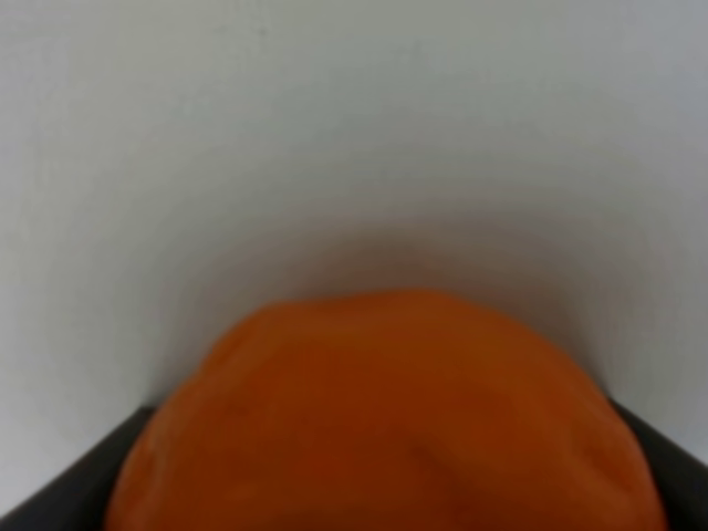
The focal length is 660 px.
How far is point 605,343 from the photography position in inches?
4.67

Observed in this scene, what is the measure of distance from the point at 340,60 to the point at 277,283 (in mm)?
38

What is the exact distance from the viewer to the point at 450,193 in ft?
0.358

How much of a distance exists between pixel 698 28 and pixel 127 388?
0.111 meters

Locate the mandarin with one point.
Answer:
(386, 431)

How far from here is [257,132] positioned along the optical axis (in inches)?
4.15

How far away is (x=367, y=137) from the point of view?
10.6 centimetres

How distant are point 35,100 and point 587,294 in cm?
9.5

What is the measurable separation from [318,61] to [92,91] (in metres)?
0.035

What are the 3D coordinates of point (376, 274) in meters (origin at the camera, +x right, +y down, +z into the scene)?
(0.004, 0.001, 0.114)

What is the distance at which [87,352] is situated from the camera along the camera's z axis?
0.387ft

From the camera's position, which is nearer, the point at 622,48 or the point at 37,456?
the point at 622,48

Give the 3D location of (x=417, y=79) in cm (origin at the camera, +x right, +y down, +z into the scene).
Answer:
(1.0, -2.9, 10.3)

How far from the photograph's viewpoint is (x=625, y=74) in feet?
0.339

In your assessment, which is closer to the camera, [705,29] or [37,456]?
[705,29]

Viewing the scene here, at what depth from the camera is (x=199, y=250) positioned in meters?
0.112

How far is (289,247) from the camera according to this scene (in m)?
0.112
